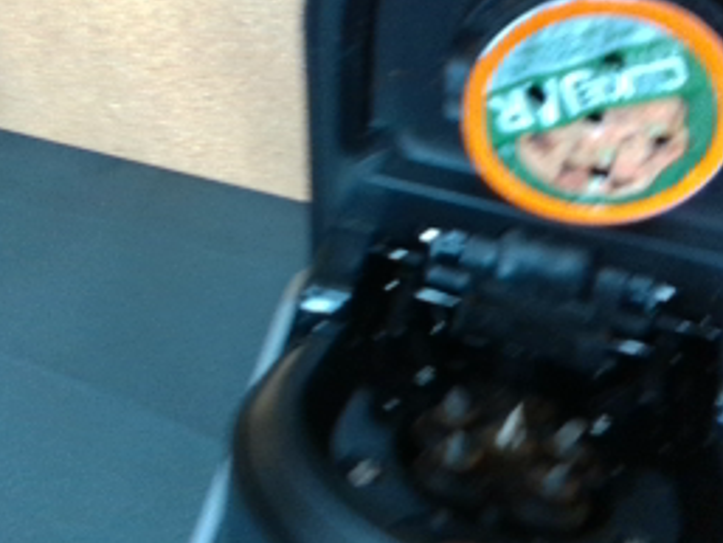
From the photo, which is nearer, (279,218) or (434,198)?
(434,198)

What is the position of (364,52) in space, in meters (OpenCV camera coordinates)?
(0.001, -0.047, 0.182)

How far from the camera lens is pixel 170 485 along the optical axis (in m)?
0.468

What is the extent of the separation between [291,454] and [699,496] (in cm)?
8.0

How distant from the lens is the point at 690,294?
0.658 ft

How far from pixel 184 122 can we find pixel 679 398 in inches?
18.07

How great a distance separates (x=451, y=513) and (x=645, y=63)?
8.7cm

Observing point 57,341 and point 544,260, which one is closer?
point 544,260

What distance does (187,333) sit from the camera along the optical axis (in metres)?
0.537

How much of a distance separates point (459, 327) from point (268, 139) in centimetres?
41.2

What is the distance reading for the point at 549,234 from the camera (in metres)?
0.198

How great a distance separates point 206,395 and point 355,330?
31.9cm

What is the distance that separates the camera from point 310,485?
144mm

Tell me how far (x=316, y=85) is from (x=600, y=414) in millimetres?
100

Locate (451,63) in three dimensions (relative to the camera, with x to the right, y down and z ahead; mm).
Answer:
(18, -42, 176)

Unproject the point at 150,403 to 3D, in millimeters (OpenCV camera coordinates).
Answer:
(-123, 77, 501)

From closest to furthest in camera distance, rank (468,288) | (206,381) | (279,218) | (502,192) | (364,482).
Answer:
1. (364,482)
2. (502,192)
3. (468,288)
4. (206,381)
5. (279,218)

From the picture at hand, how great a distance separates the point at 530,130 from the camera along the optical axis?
16.7cm

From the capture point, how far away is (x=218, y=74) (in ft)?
1.824

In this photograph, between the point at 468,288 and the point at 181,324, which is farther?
the point at 181,324

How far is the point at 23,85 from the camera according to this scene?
621mm

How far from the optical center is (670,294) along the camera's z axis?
0.202m

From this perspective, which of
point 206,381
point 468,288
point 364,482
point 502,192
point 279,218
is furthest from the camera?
point 279,218
